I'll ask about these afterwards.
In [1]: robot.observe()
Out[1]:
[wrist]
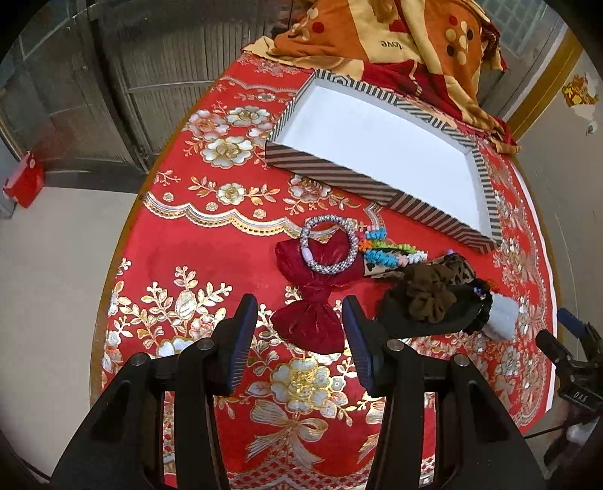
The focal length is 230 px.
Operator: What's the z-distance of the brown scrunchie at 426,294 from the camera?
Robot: 6.3 in
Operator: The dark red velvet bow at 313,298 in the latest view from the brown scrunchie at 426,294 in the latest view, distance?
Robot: 3.6 in
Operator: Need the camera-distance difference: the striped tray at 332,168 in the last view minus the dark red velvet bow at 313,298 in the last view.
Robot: 1.6 in
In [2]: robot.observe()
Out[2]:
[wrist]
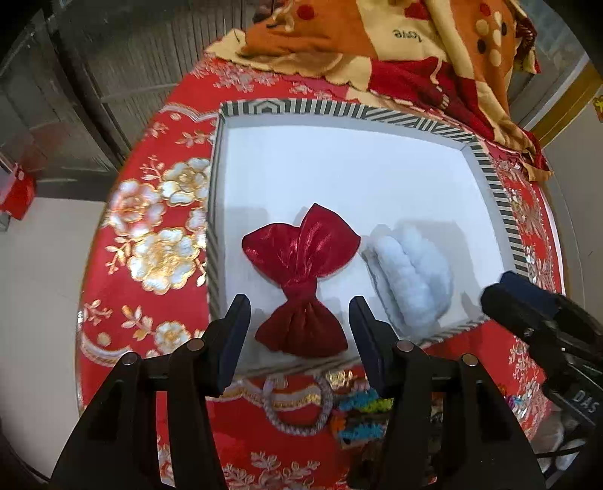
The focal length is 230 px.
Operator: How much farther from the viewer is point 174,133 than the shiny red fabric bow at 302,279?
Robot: 1.9 in
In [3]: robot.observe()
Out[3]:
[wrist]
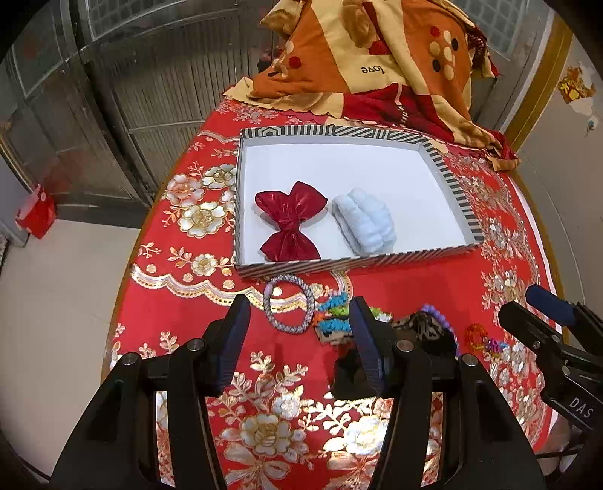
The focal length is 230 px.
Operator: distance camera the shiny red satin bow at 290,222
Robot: 10.1 in
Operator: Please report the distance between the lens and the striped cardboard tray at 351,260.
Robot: 9.0 in
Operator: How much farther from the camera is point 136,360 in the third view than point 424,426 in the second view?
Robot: 0.9 in
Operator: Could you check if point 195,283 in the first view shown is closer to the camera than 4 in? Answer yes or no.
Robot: No
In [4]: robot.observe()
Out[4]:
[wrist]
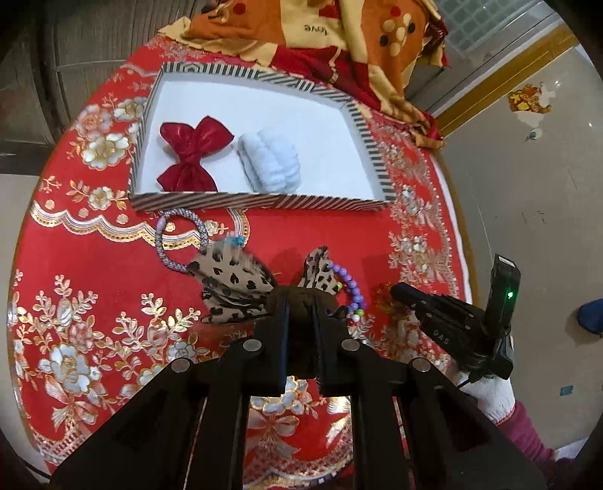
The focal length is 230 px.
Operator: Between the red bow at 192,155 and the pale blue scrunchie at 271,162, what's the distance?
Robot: 3.3 in
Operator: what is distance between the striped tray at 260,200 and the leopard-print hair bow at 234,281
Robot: 4.2 in
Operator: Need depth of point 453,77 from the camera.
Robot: 20.9 in
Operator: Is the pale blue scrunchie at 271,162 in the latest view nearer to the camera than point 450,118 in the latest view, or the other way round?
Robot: The pale blue scrunchie at 271,162 in the latest view
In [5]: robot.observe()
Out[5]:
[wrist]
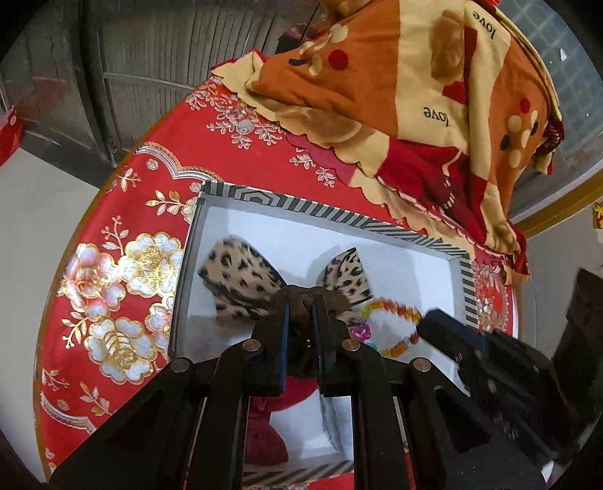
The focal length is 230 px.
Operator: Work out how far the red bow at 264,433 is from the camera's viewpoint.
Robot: 5.1 in
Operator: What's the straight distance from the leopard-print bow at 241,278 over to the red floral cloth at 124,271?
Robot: 4.1 in
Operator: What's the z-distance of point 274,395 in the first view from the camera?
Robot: 6.5 in
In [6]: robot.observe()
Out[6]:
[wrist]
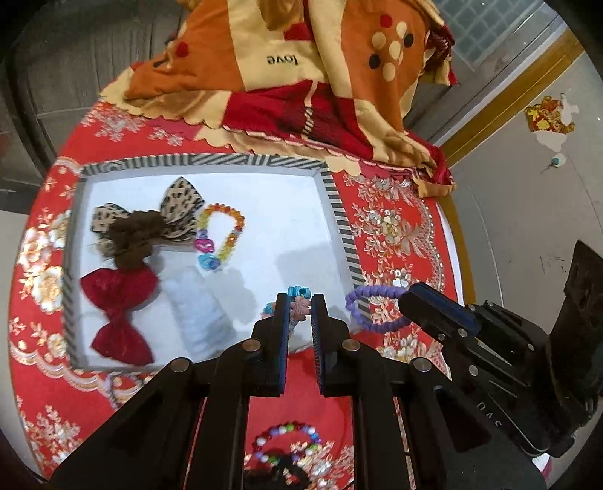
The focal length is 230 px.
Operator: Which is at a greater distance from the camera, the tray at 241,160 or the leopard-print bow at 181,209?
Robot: The tray
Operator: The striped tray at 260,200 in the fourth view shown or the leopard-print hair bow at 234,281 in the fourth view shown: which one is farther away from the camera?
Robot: The striped tray
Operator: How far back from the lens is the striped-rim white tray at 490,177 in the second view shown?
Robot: 8.6 in
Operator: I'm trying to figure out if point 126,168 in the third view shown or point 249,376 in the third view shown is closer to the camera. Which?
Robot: Point 249,376 in the third view shown
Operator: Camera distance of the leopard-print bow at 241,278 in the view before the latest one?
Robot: 5.6 in
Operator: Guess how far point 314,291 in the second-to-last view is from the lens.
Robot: 5.4 in
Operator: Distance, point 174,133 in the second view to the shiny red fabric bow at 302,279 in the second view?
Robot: 8.0 in
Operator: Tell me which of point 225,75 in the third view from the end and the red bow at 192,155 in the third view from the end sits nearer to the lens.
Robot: The red bow at 192,155 in the third view from the end
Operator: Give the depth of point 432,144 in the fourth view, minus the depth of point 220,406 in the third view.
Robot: 12.9 in
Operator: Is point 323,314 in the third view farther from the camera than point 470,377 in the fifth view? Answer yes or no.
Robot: Yes
